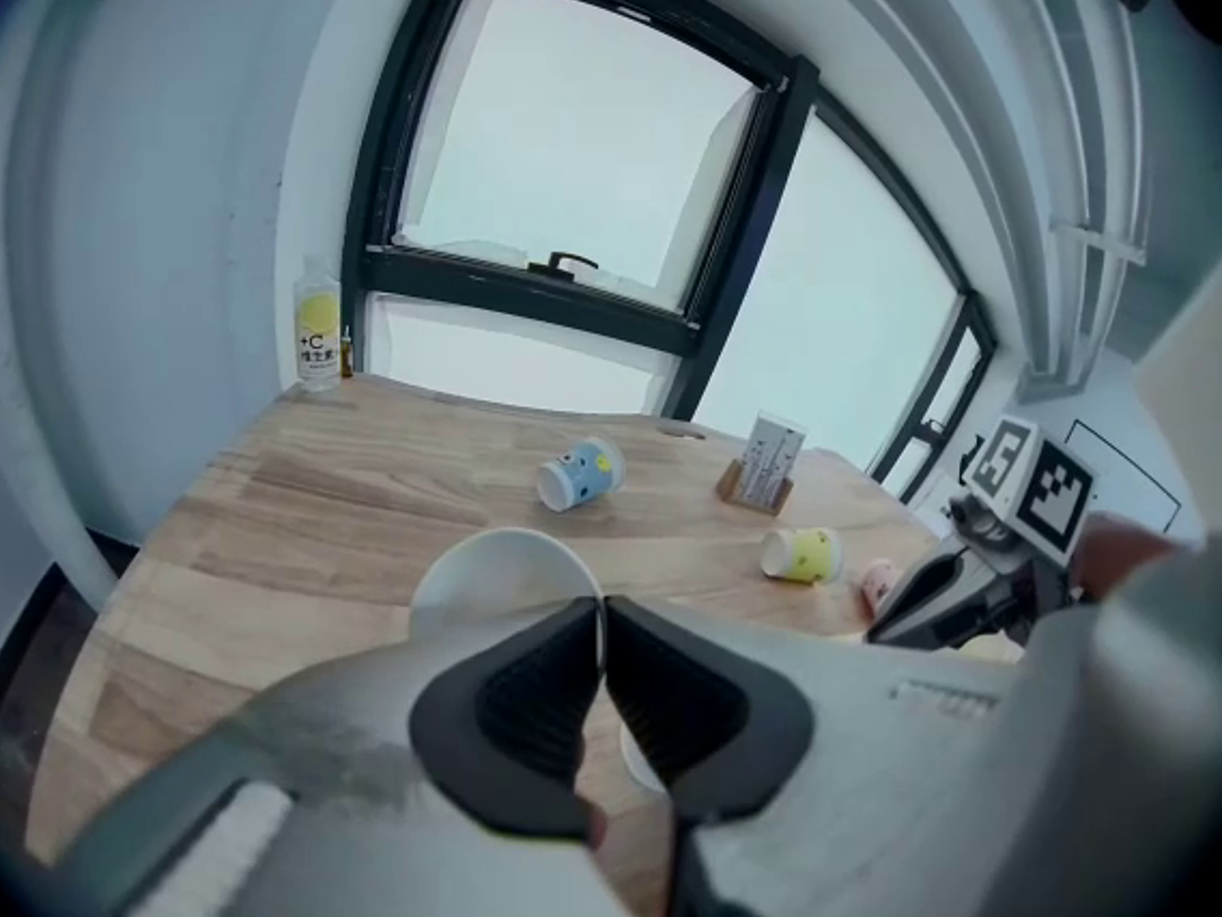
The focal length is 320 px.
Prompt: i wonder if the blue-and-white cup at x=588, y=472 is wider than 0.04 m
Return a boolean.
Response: True

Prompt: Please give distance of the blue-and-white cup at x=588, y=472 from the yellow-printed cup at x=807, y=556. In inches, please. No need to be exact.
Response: Roughly 11 in.

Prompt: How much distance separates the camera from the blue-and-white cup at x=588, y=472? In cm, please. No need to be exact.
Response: Roughly 35 cm.

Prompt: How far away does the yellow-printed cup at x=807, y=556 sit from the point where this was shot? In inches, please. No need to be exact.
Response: Roughly 12 in.

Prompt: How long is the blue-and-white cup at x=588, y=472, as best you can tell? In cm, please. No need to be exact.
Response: Roughly 10 cm.

